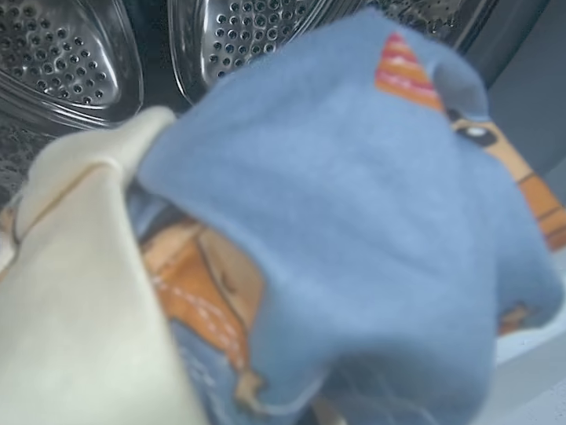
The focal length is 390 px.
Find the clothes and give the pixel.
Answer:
[348, 217]

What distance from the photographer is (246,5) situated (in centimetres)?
44.3

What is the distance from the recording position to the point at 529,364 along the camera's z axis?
0.833ft

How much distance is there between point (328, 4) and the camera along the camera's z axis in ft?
1.491

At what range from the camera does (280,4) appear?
45.1 cm

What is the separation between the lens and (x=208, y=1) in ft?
1.411

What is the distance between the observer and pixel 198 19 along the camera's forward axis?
1.439 ft

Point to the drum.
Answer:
[35,38]
